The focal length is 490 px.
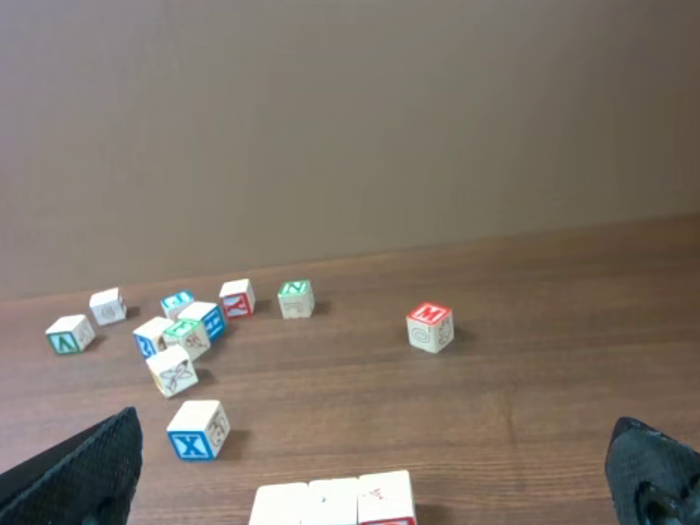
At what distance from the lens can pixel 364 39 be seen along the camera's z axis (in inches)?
20.84

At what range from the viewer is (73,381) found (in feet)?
1.583

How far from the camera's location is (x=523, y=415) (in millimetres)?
339

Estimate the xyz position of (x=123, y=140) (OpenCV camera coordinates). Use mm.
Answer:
(-273, -147, 596)

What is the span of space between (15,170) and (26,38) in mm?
163

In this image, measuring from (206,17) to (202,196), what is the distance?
0.206m

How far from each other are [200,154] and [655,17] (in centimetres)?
53.5

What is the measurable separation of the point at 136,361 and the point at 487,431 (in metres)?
0.352

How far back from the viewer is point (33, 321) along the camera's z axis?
2.056 ft

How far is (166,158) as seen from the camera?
60.3cm

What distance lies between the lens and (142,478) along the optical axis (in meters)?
0.351

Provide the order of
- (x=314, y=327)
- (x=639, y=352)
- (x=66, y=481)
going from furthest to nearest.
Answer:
(x=314, y=327) > (x=639, y=352) > (x=66, y=481)

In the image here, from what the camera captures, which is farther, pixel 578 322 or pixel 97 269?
pixel 97 269

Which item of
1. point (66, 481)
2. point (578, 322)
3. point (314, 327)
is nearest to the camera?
point (66, 481)

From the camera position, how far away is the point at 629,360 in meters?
0.370

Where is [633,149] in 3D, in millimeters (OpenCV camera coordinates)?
(339, -135, 558)

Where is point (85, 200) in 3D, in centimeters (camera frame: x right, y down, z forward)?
(-33.7, -7.9, 63.4)

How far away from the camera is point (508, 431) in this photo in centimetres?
32.7

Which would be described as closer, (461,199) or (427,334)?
(427,334)

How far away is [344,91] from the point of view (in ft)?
1.819

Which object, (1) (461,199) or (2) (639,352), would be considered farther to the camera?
(1) (461,199)

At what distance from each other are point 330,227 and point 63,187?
1.120 ft

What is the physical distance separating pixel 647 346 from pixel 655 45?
13.63 inches
